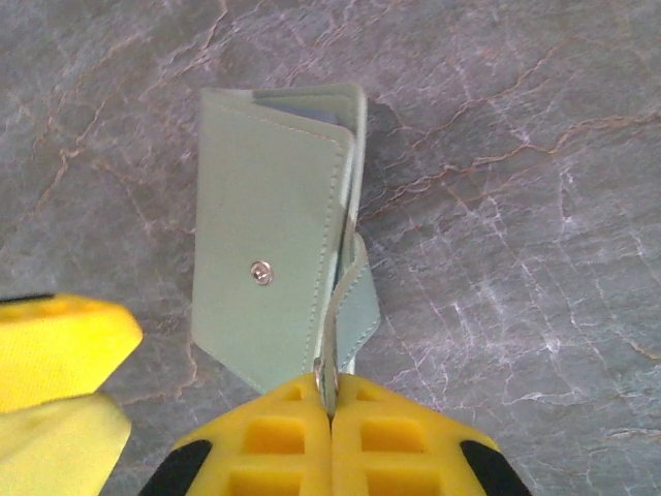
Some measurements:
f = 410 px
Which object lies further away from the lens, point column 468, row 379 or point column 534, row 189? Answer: point column 468, row 379
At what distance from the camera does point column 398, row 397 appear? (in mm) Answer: approximately 79 millimetres
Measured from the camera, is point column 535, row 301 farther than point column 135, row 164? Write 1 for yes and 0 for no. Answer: 0
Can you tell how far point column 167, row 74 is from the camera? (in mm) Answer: approximately 163 millimetres
